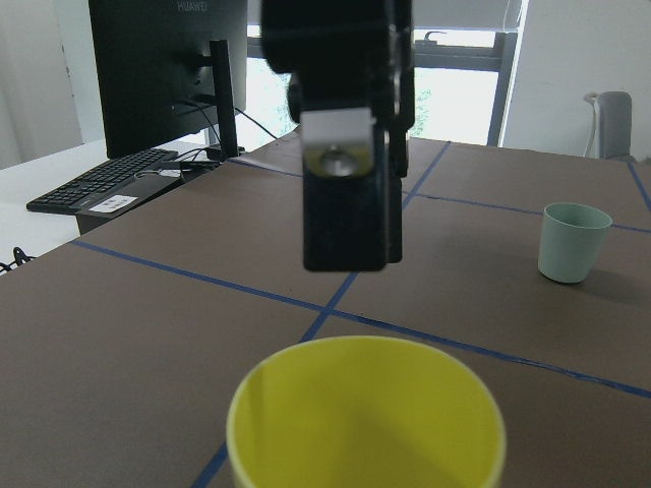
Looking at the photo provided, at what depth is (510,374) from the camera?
450mm

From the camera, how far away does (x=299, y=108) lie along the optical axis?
4.30 inches

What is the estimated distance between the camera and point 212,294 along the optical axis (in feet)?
1.838

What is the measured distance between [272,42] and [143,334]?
17.89 inches

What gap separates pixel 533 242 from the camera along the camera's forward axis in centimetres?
70.0

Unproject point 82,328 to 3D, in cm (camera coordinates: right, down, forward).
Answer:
(-25.6, 8.7, 49.7)

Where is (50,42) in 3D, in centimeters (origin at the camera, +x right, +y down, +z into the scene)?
(-109.3, -81.0, 186.5)

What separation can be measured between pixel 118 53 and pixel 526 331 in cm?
78.4

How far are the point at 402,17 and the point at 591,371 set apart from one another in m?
0.432

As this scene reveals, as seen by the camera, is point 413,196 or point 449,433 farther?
point 413,196

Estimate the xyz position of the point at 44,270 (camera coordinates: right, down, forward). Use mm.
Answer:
(-357, 32, 598)

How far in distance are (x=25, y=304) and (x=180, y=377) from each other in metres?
0.233

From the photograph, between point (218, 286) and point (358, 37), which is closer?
point (358, 37)

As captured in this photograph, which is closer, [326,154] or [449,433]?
[326,154]

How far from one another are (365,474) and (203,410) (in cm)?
28.1

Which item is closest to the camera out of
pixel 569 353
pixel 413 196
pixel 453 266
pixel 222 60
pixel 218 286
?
pixel 569 353

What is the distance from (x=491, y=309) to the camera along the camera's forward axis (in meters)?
0.545

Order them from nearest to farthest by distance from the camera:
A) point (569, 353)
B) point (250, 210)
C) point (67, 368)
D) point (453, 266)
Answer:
point (67, 368)
point (569, 353)
point (453, 266)
point (250, 210)

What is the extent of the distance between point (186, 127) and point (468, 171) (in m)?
0.617

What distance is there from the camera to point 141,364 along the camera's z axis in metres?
0.453

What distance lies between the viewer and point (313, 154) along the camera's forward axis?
10.9 cm

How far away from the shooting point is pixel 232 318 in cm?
51.9

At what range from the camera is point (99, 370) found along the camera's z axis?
17.45 inches
